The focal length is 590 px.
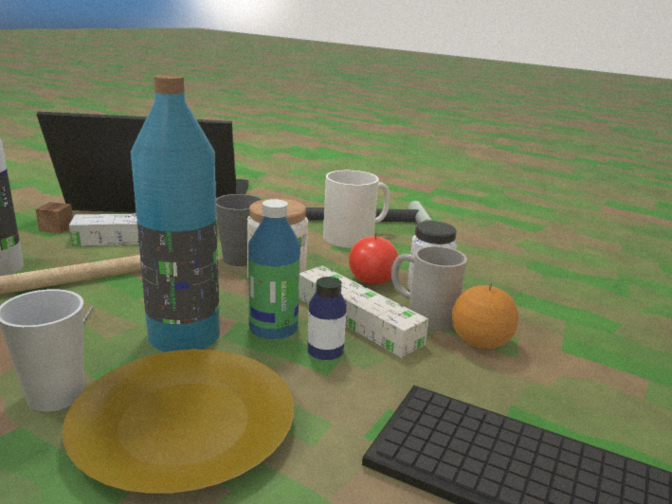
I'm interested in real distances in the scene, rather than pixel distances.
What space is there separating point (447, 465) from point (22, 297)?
44.7 cm

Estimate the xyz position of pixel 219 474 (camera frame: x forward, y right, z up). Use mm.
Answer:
(511, -101, -192)

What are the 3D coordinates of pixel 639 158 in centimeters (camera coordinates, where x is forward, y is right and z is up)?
(180.8, 92.8, 28.5)

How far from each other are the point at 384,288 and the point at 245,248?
0.224m

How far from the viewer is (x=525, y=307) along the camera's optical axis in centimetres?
86.1

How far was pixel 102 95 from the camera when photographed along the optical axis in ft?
7.572

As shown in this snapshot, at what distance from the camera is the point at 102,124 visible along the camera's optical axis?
1007 millimetres

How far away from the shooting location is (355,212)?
1.010 metres

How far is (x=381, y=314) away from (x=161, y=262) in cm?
27.0

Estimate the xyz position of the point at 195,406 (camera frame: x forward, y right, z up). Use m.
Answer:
(0.610, -0.144, -0.159)

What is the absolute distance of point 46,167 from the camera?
1.383 meters

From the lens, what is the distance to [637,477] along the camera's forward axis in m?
0.528

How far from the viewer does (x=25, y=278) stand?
81.7 cm

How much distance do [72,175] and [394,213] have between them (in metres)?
0.595

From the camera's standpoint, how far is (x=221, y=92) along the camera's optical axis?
8.317 feet

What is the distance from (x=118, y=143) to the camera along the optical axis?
3.386ft

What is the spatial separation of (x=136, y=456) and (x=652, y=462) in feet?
1.615

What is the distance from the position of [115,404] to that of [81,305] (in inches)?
4.15
